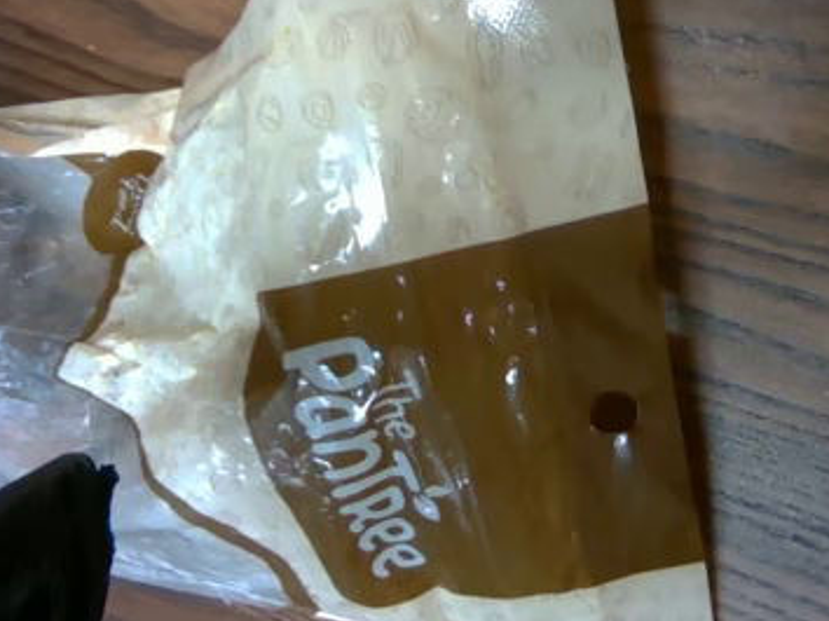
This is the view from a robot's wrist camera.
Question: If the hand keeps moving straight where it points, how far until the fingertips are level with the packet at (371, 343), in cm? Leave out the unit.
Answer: 2.6

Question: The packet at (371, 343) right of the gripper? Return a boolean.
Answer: False

